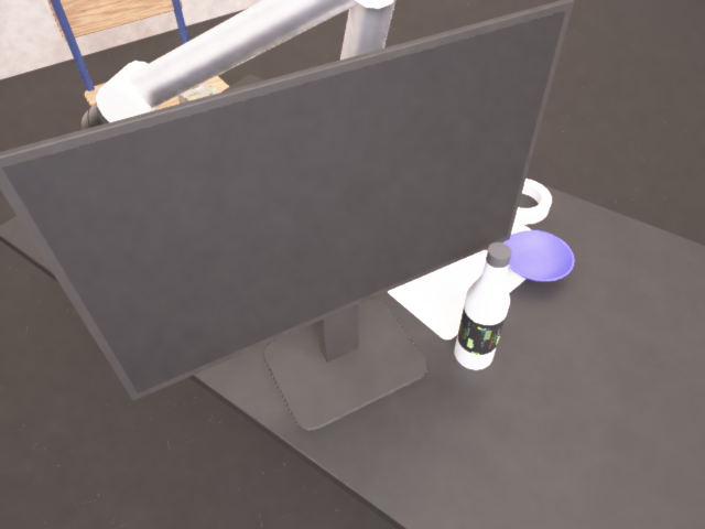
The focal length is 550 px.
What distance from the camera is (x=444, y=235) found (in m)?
0.752

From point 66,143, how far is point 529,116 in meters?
0.511

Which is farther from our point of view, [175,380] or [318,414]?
[318,414]

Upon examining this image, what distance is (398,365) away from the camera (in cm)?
83.8

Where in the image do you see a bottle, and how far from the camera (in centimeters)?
(485, 311), 74.0 centimeters

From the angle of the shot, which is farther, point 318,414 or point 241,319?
point 318,414

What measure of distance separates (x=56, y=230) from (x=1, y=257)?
188.9 centimetres

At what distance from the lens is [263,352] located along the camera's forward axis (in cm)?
86.1

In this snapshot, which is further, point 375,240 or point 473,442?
point 473,442

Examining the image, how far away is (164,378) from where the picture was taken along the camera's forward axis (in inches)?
26.29

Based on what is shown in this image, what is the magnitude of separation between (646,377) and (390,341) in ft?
1.274

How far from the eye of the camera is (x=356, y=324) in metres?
0.813

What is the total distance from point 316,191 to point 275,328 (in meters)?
0.213

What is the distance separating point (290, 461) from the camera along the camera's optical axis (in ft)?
4.896

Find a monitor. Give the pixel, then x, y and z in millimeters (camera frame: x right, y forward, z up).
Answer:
(292, 209), at (-64, 586, 58)

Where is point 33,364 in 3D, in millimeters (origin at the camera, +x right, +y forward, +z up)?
(-1000, 1719, -312)

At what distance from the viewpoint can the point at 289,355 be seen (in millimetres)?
854

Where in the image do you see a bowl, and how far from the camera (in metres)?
(539, 256), 0.995 metres

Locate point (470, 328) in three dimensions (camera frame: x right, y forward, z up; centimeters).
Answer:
(16.8, 77.9, -9.2)

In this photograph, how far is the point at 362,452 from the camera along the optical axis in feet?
2.481
